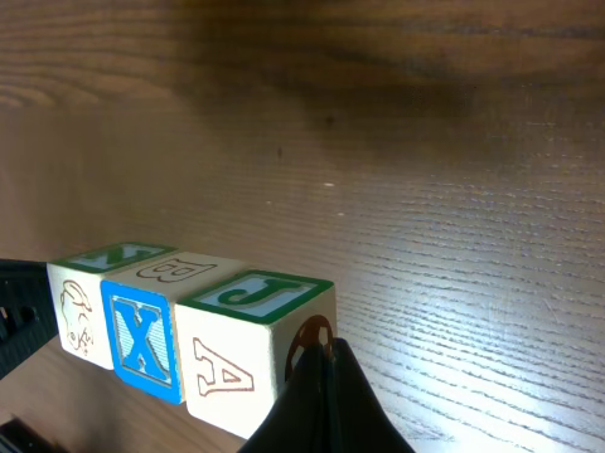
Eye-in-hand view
The point at x=603, y=22 vs the point at x=219, y=390, which is nearer the lens? Answer in a sentence. Comparing the point at x=603, y=22 and the point at x=219, y=390, the smaller distance from the camera belongs to the point at x=219, y=390.
What's the distance from my viewpoint to the point at x=347, y=22? Answer in a sentence. The point at x=347, y=22 appears at a camera distance of 20.7 cm.
Distance, the point at x=603, y=22 to the point at x=219, y=390? Answer in a sentence. A string stretched from the point at x=603, y=22 to the point at x=219, y=390 would measure 18.5 cm.
Measure how much further back the point at x=33, y=248 is relative to the point at x=262, y=161. Answer in a sentence. Along the optical axis, the point at x=33, y=248 is offset behind the point at x=262, y=161 by 18.4 cm.
How far off is the point at x=489, y=45 from whoever took this picture? Answer in a sentence. The distance between the lens and the point at x=489, y=45 is 17.2 cm.
Depth of the point at x=586, y=57 from the viewer? Answer in a sentence. The distance between the camera and the point at x=586, y=57 comes out to 15.4 cm.
Length of the straight line joining the point at x=262, y=161 and the point at x=347, y=22? Answer in a sentence. A string stretched from the point at x=262, y=161 to the point at x=347, y=22 would measure 9.1 cm.
